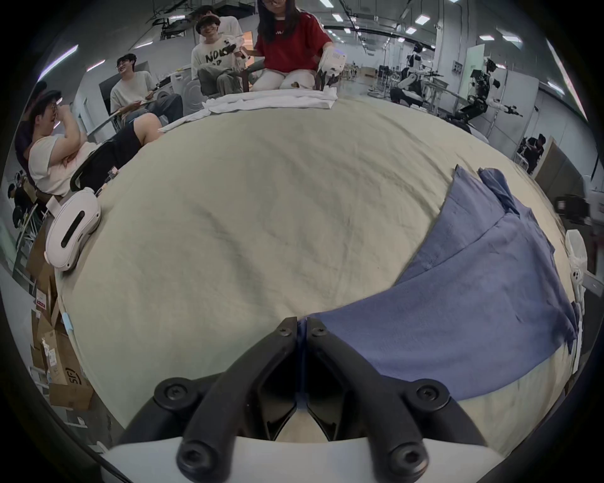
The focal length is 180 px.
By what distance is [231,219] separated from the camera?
0.605 ft

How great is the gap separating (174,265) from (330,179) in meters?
0.21

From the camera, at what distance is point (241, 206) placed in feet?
0.64

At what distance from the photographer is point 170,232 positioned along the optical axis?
0.18m

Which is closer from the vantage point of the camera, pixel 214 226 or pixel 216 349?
pixel 216 349

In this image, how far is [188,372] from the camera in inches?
3.86

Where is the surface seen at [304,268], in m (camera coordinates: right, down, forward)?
(0.002, 0.023, 0.151)

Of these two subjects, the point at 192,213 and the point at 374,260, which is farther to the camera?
the point at 192,213

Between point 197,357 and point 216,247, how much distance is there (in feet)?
0.34

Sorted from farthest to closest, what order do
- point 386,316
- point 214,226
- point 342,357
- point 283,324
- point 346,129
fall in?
point 346,129 → point 214,226 → point 386,316 → point 283,324 → point 342,357

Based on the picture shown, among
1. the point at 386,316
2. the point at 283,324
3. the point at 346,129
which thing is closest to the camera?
the point at 283,324

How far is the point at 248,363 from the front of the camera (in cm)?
6.2

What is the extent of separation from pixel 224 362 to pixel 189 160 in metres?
0.34

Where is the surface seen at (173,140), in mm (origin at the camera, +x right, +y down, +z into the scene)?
(-378, -298, 378)

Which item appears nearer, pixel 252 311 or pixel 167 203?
pixel 252 311

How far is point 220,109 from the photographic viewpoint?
533mm

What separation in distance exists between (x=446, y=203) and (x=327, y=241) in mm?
193

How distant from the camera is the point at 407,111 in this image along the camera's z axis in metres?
0.52

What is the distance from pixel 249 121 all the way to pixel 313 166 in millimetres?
295

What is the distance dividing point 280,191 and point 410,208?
15.9 centimetres

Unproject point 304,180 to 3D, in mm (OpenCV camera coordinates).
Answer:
(3, -80, 220)

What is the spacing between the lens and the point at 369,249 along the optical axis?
0.16 m

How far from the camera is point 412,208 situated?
190 mm
